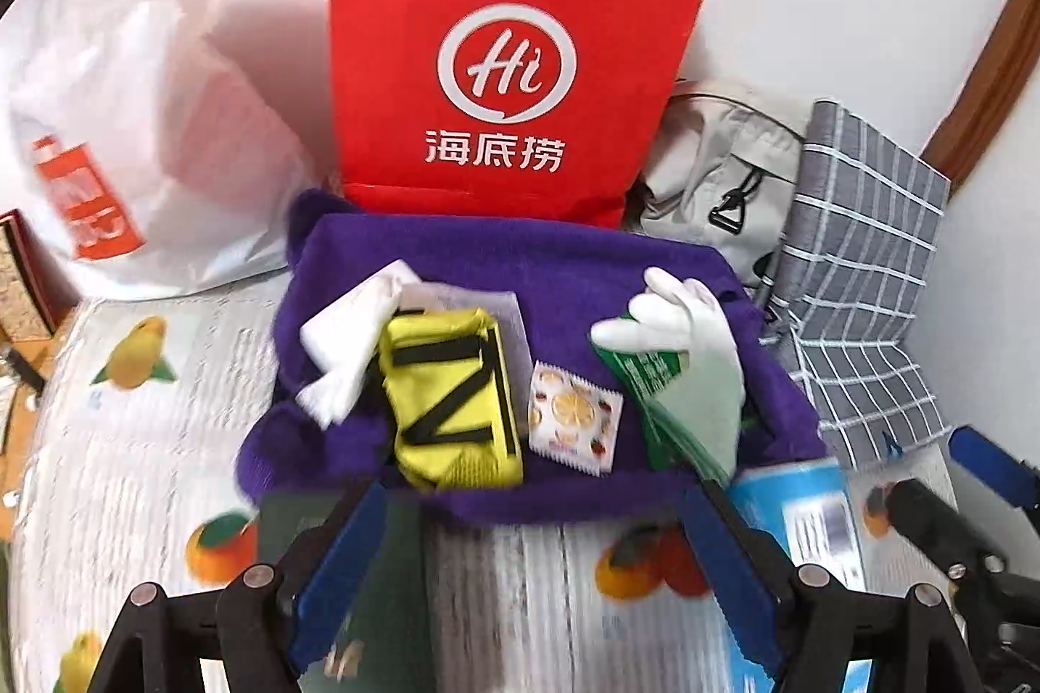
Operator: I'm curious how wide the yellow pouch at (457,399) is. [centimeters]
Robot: 7.0 cm wide.
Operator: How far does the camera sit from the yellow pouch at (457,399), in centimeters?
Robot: I'd say 24.2 cm.
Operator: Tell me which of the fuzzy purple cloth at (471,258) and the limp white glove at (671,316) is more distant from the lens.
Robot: The fuzzy purple cloth is further.
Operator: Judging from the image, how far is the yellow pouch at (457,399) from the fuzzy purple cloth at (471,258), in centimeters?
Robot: Looks like 13.1 cm.
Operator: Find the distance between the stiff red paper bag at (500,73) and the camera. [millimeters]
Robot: I'd estimate 233 mm.
